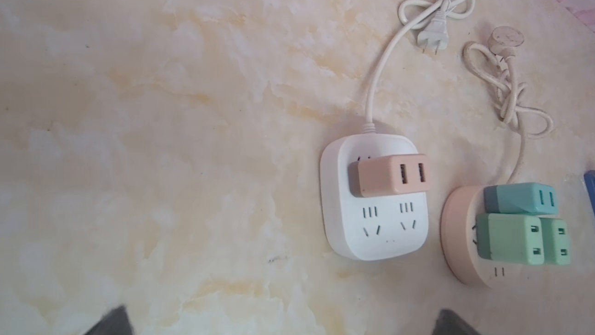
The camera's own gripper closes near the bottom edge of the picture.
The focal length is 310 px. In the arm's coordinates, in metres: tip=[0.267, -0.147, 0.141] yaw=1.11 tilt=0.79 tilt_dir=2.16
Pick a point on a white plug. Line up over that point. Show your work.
White plug: at (374, 229)
Going straight down, the gripper lands at: (187, 267)
Gap right in the image: about 0.141 m
Gap up in the image: about 0.023 m
Image right, in the arm's axes = (cos(yaw), sin(yaw)) = (cos(1.11), sin(1.11)) = (0.445, 0.896)
Image up, in the arm's axes = (-sin(yaw), cos(yaw)) = (-0.896, 0.445)
Move = gap right * image right + gap up * image up = 0.141 * (0.445, 0.896) + 0.023 * (-0.896, 0.445) = (0.042, 0.137) m
Target = tip + move = (0.267, -0.147) + (0.042, 0.137) = (0.309, -0.010) m
Length of the move = sqrt(0.042^2 + 0.137^2) = 0.143 m
Lined up before the move (within 0.02 m)? 0.143 >= 0.02, so no
